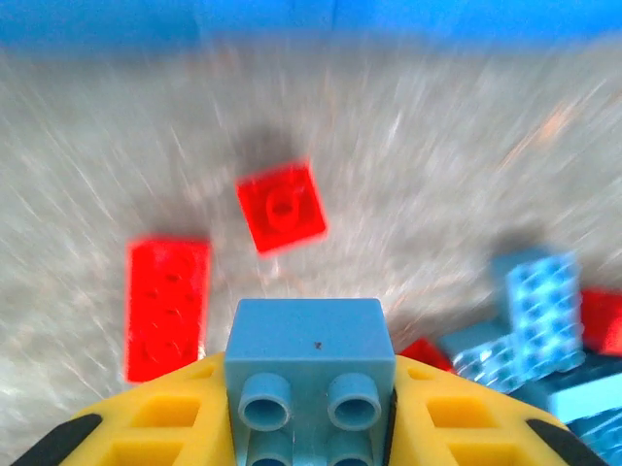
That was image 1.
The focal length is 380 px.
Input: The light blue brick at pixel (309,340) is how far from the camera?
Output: In this image, the depth of the light blue brick at pixel (309,340) is roughly 7.5 centimetres.
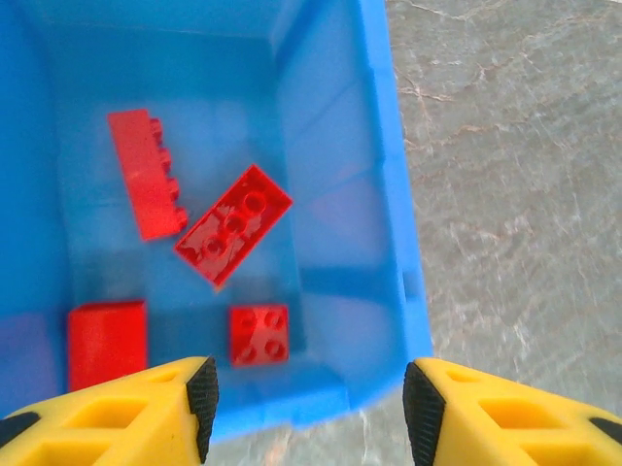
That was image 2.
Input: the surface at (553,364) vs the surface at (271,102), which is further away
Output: Looking at the surface at (553,364) and the surface at (271,102), the one further back is the surface at (553,364).
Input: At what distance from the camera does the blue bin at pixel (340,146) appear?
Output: As far as I can tell, the blue bin at pixel (340,146) is 17.4 centimetres from the camera.
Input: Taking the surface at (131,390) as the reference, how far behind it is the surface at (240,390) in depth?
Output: Depth-wise, the surface at (240,390) exceeds the surface at (131,390) by 12.0 centimetres.
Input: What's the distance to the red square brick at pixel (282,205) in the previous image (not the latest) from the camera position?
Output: The red square brick at pixel (282,205) in the previous image (not the latest) lies at roughly 16.2 centimetres from the camera.
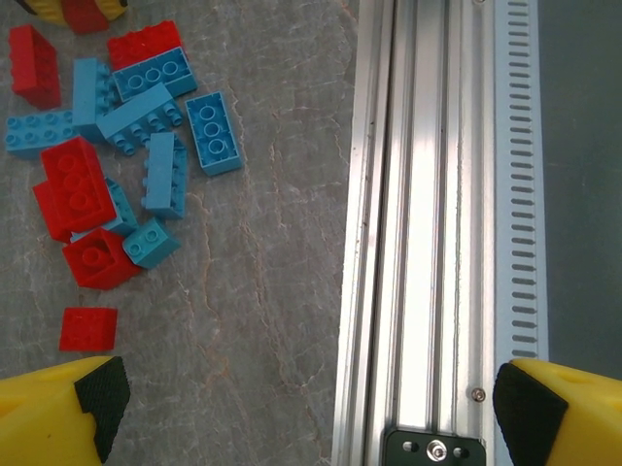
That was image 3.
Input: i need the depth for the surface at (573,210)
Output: The surface at (573,210) has a depth from the camera of 31.2 centimetres.
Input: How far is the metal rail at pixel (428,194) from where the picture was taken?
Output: The scene depth at the metal rail at pixel (428,194) is 32.0 centimetres.
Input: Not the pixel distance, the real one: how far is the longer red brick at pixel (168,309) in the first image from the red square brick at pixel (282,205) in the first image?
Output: A string stretched from the longer red brick at pixel (168,309) in the first image to the red square brick at pixel (282,205) in the first image would measure 6.7 centimetres.
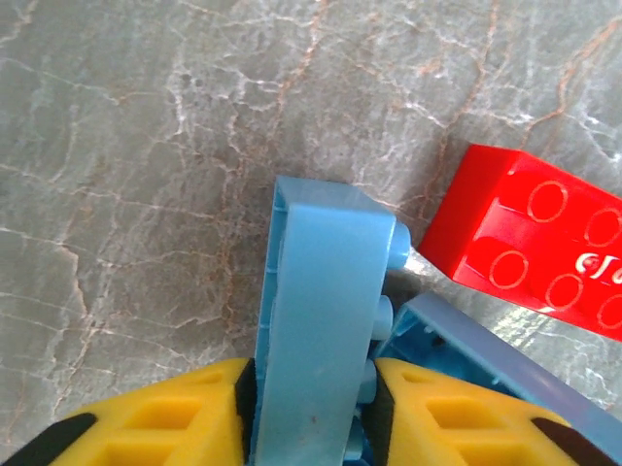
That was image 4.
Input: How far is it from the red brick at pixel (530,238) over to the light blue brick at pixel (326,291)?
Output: A straight line from the red brick at pixel (530,238) to the light blue brick at pixel (326,291) would be 5.2 centimetres long.
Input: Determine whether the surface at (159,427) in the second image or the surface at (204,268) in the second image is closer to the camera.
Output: In the depth comparison of the surface at (159,427) in the second image and the surface at (204,268) in the second image, the closer one is the surface at (159,427) in the second image.
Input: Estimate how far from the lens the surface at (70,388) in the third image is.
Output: The distance from the camera to the surface at (70,388) in the third image is 7.2 centimetres.
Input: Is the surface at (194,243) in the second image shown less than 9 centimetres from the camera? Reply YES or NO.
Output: NO
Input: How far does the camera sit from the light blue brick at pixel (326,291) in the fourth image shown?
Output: The scene depth at the light blue brick at pixel (326,291) in the fourth image shown is 6.8 centimetres.
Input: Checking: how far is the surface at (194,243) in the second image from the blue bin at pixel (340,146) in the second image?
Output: As the crow flies, the surface at (194,243) in the second image to the blue bin at pixel (340,146) in the second image is 9.0 centimetres.
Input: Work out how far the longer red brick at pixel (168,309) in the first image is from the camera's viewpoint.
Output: The photo places the longer red brick at pixel (168,309) in the first image at a depth of 16.5 centimetres.
